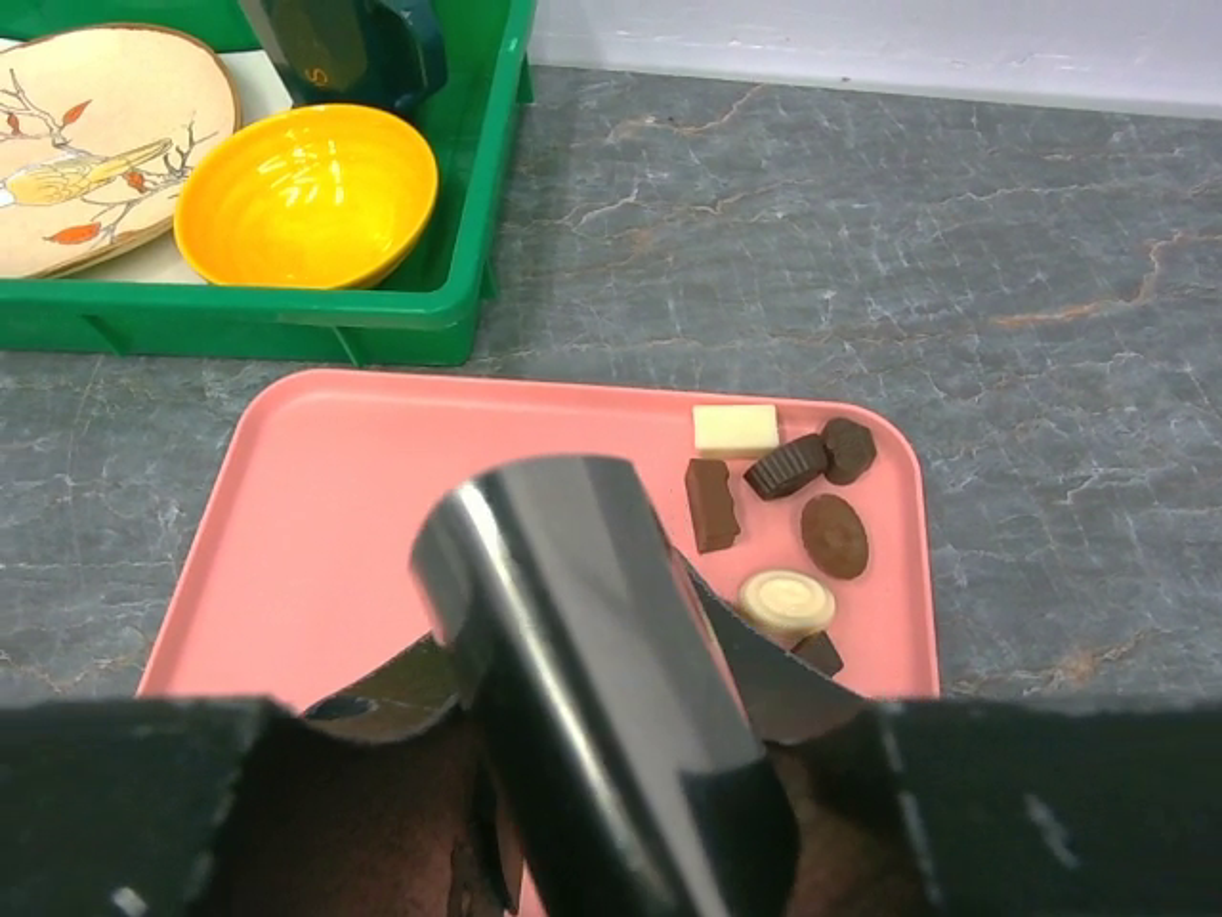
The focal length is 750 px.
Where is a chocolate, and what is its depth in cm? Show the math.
Pixel: (795, 463)
Edge pixels: (754, 491), (823, 445)
Size in the image = sqrt((823 - 754)^2 + (491 - 445)^2) = 83 px
Real size: about 3.5 cm
Distance from the camera = focal length * real size / size in the image = 750 * 3.5 / 83 = 31.6 cm
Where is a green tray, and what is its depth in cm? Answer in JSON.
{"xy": [417, 319], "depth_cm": 31.0}
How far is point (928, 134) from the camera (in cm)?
42.9
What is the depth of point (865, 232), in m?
0.40
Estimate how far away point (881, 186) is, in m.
0.41
